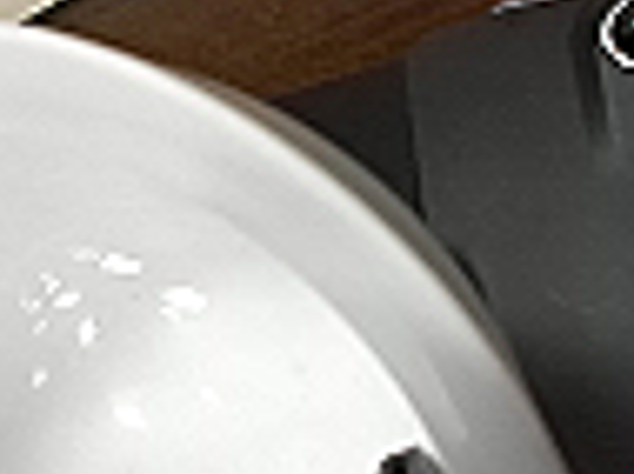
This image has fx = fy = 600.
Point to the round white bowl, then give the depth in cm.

(123, 317), 16.3 cm

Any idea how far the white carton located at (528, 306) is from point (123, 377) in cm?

I can't find the white carton in this picture.

